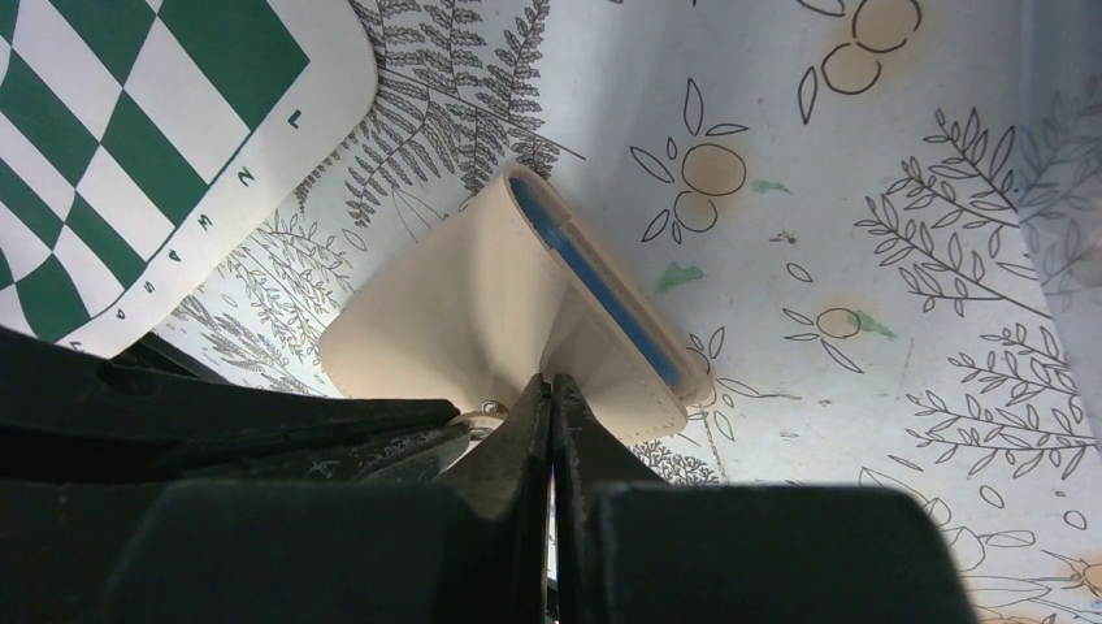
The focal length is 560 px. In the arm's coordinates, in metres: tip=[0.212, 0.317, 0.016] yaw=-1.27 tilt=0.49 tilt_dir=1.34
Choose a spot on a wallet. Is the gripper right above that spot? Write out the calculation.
Wallet: pixel (507, 302)
Where the gripper would land: (574, 356)
Gap right in the picture ≈ -0.013 m
Gap up in the picture ≈ 0.023 m
Picture right, in the arm's axes = (cos(yaw), sin(yaw)) = (cos(-1.27), sin(-1.27)) = (0.296, -0.955)
Picture up, in the arm's axes = (-sin(yaw), cos(yaw)) = (0.955, 0.296)
Move = gap right * picture right + gap up * picture up = -0.013 * (0.296, -0.955) + 0.023 * (0.955, 0.296) = (0.018, 0.019) m
Goal = tip + move = (0.212, 0.317) + (0.018, 0.019) = (0.230, 0.336) m
Distance to move = sqrt(0.018^2 + 0.019^2) = 0.026 m
Lined up (within 0.02 m)? 0.026 >= 0.02, so no
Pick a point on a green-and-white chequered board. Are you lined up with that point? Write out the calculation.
Green-and-white chequered board: pixel (151, 83)
Where the gripper would land: (574, 356)
Gap right in the picture ≈ -0.138 m
Gap up in the picture ≈ 0.063 m
Picture right, in the arm's axes = (cos(yaw), sin(yaw)) = (cos(-1.27), sin(-1.27)) = (0.296, -0.955)
Picture up, in the arm's axes = (-sin(yaw), cos(yaw)) = (0.955, 0.296)
Move = gap right * picture right + gap up * picture up = -0.138 * (0.296, -0.955) + 0.063 * (0.955, 0.296) = (0.019, 0.150) m
Goal = tip + move = (0.212, 0.317) + (0.019, 0.150) = (0.231, 0.467) m
Distance to move = sqrt(0.019^2 + 0.150^2) = 0.151 m
Lined up (within 0.02 m)? 0.151 >= 0.02, so no
